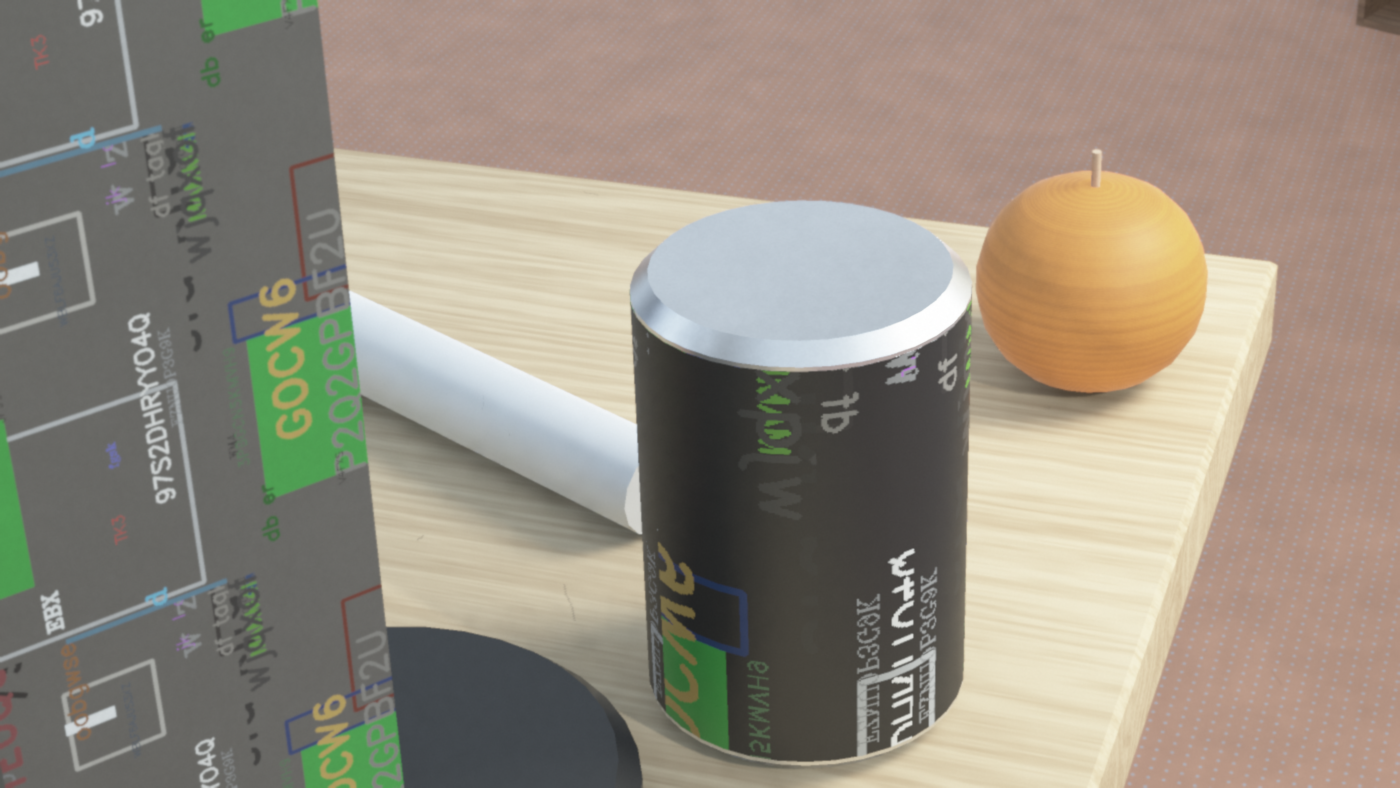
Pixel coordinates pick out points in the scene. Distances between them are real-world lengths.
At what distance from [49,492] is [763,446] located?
25.8cm

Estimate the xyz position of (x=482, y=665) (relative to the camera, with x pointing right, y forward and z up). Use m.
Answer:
(-0.050, 0.609, -0.062)

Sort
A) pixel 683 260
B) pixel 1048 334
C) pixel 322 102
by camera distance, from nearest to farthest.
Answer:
pixel 322 102
pixel 683 260
pixel 1048 334

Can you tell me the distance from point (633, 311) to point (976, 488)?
163mm

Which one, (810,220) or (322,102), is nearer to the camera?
(322,102)

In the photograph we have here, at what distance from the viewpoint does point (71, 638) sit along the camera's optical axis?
0.324 m

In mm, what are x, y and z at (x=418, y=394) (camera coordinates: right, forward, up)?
(-76, 721, 0)

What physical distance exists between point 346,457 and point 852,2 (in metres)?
2.336

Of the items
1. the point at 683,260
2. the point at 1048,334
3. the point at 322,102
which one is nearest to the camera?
the point at 322,102

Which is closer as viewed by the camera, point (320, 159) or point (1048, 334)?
point (320, 159)

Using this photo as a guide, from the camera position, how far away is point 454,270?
2.693 feet

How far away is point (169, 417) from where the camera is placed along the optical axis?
0.320 meters

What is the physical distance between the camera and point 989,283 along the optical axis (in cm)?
72.7

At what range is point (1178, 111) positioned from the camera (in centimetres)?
238.0

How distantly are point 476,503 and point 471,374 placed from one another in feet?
0.117

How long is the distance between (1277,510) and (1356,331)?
0.269m

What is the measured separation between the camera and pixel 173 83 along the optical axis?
30.2cm

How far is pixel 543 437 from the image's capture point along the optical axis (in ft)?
2.268

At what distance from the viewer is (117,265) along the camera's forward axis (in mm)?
307

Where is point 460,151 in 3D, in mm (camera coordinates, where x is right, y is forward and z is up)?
(-212, 2355, 214)

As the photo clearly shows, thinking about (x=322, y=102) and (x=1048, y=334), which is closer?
(x=322, y=102)

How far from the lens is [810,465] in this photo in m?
0.557

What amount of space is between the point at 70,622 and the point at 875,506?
0.877 feet
